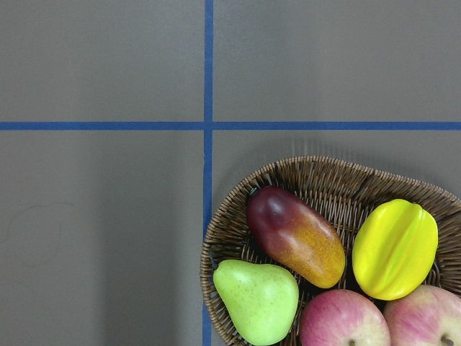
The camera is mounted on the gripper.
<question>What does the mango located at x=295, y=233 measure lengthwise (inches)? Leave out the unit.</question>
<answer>4.6</answer>
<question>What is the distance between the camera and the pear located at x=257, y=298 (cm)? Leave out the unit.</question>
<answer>31.1</answer>
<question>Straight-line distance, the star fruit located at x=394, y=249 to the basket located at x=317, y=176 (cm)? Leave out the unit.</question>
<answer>10.3</answer>
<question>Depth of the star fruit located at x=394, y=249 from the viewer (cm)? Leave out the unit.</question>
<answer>31.7</answer>
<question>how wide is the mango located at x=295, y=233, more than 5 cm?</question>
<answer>Yes</answer>
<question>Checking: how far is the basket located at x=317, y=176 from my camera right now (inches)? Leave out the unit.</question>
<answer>14.3</answer>
